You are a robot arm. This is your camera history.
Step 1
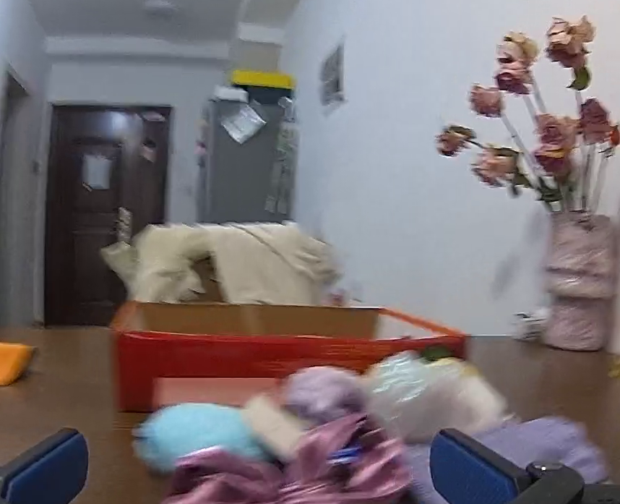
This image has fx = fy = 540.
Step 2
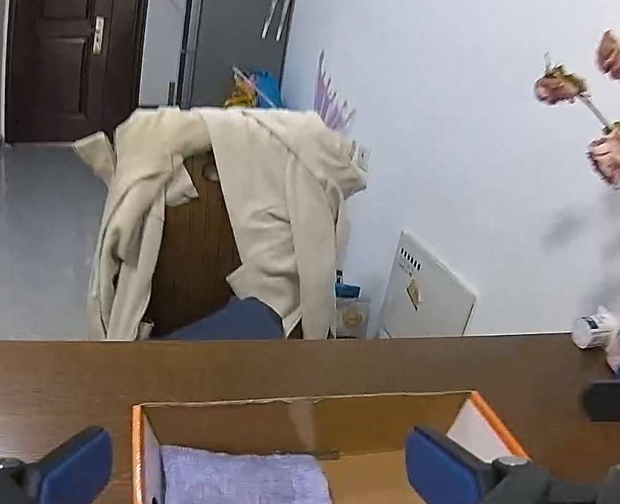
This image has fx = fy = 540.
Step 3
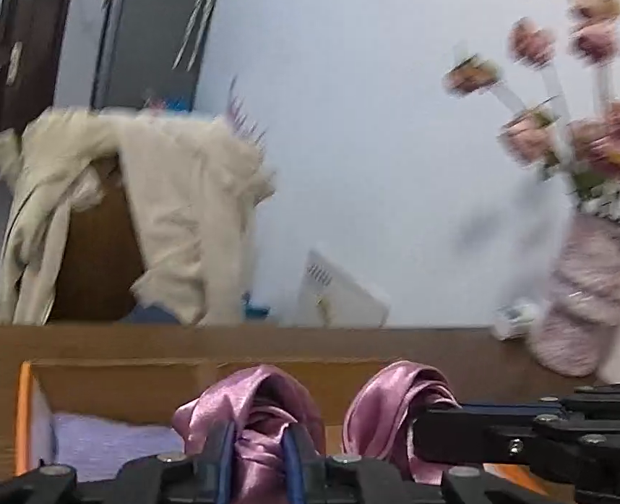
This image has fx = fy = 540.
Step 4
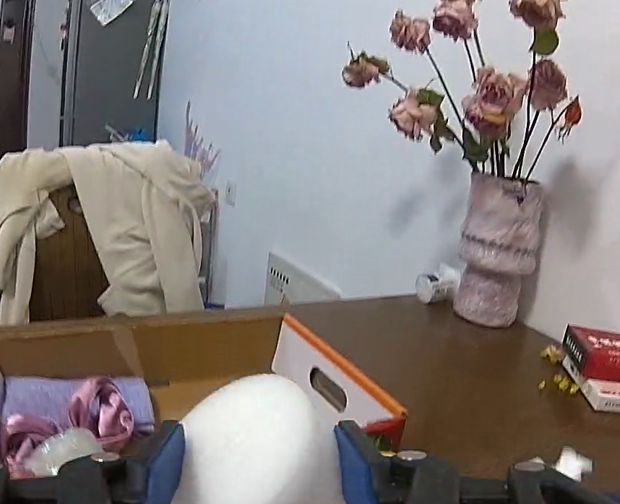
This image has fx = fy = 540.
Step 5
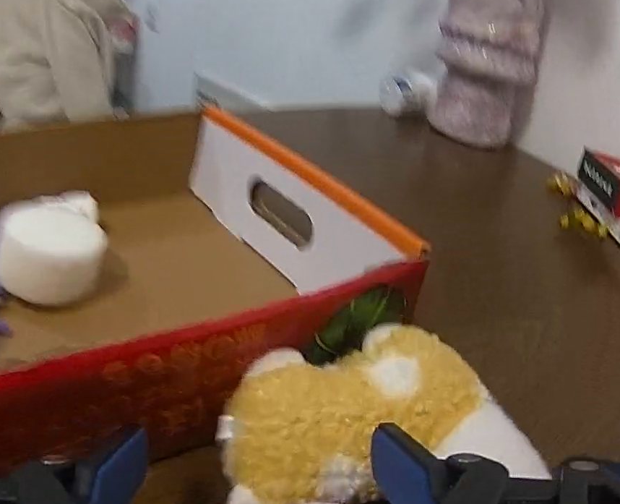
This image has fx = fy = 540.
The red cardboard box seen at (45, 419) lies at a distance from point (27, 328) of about 11.7 cm.
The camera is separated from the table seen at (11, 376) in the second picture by 50.4 cm.
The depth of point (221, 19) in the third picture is 259.7 cm.
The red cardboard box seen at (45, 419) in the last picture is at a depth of 15.0 cm.
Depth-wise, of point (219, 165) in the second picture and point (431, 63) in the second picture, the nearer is point (219, 165) in the second picture.
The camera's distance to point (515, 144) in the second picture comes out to 117.2 cm.
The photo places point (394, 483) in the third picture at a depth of 9.3 cm.
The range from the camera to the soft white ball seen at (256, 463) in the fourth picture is 12.3 cm.
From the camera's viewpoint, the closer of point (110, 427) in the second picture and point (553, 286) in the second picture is point (110, 427) in the second picture.
